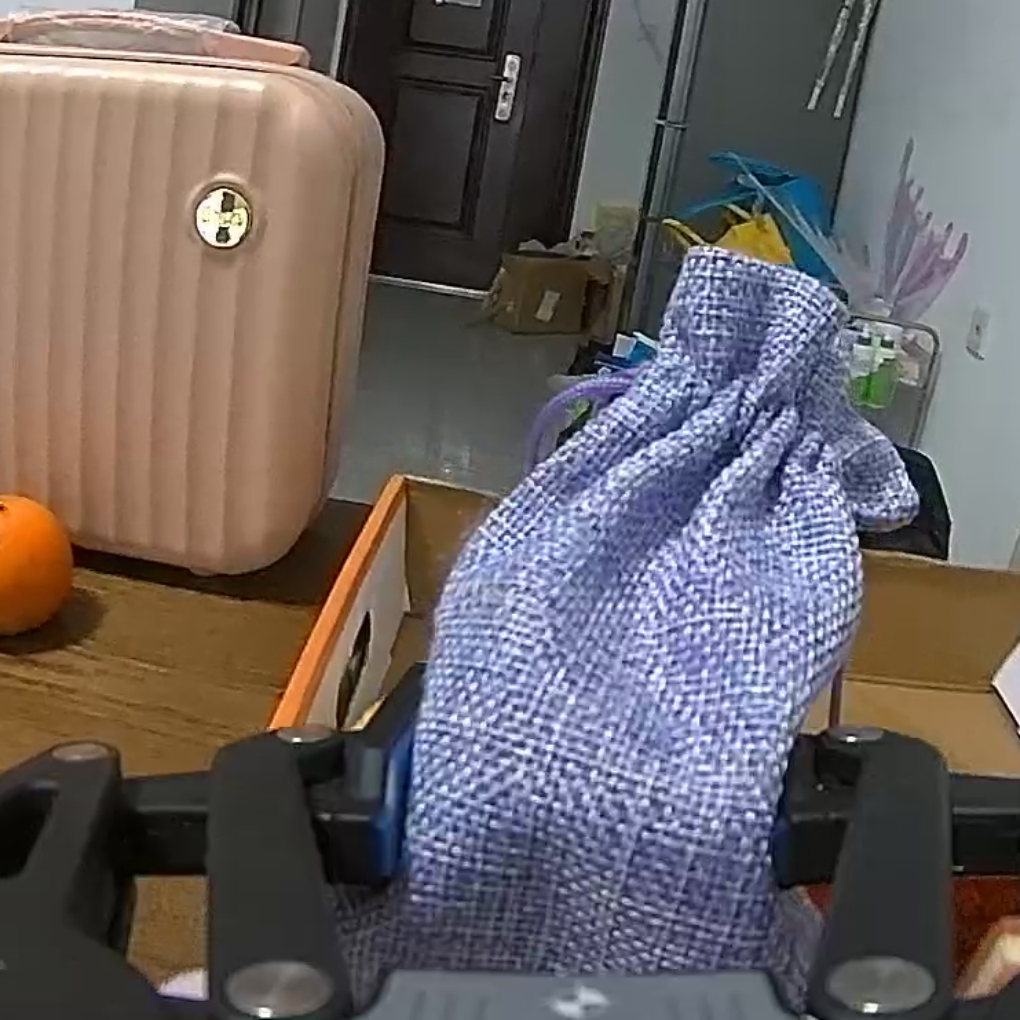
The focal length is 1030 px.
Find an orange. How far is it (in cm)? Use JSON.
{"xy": [4, 562], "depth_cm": 37.3}
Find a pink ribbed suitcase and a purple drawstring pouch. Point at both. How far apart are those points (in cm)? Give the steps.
Pink ribbed suitcase: at (80, 282), depth: about 40.6 cm
Purple drawstring pouch: at (646, 618), depth: about 12.1 cm
Difference in the image plane: about 24.3 cm
Depth difference = 40.6 - 12.1 = 28.5 cm
Total distance = sqrt(difference in the image plane^2 + depth difference^2) = sqrt(24.3^2 + 28.5^2) = 37.5 cm
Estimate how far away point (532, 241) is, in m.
4.78
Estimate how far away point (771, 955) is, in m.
0.11
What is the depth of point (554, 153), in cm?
464.2
